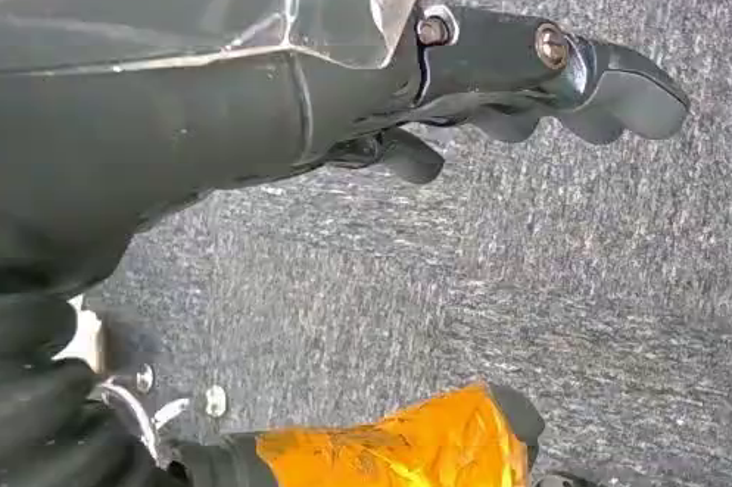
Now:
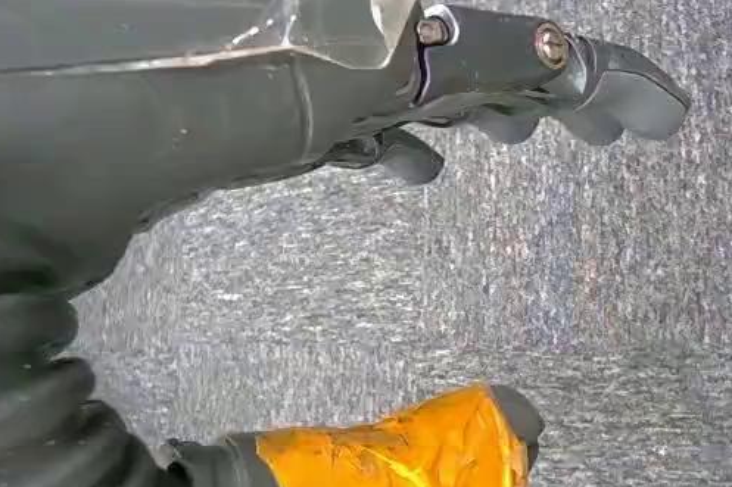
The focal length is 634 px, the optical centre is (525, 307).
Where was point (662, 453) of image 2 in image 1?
[679, 423]
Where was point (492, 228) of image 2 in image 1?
[547, 166]
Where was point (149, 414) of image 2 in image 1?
[182, 292]
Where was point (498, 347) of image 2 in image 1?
[533, 288]
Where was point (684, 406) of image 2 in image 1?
[710, 381]
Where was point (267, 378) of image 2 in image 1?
[299, 278]
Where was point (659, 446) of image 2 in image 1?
[677, 415]
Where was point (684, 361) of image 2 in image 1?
[719, 336]
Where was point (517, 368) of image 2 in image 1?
[549, 312]
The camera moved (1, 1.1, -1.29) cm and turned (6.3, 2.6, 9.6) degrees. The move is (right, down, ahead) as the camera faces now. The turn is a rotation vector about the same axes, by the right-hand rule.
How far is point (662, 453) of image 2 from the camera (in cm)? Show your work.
In image 1: (679, 423)
Lens distortion: small
Without the rotation = (679, 423) rotated by (-6.3, -2.6, -9.6) degrees = (676, 469)
Shift in y = 469 - 453 = 16 px
Pixels from centre = 469 - 307 = 162 px
Depth = (focal length * move down - pixels from centre * move ahead) / shift = (634 * 1.1 - 162 * (-1.29)) / 16 = (697.4 - (-208.98)) / 16 = 906.38 / 16 = 56.6 cm
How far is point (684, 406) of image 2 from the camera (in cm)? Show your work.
In image 1: (710, 381)
Lens distortion: small
Without the rotation = (710, 381) rotated by (-6.3, -2.6, -9.6) degrees = (698, 421)
Shift in y = 421 - 406 = 15 px
Pixels from centre = 421 - 307 = 114 px
Depth = (focal length * move down - pixels from centre * move ahead) / shift = (634 * 1.1 - 114 * (-1.29)) / 15 = (697.4 - (-147.06)) / 15 = 844.46 / 15 = 56.3 cm
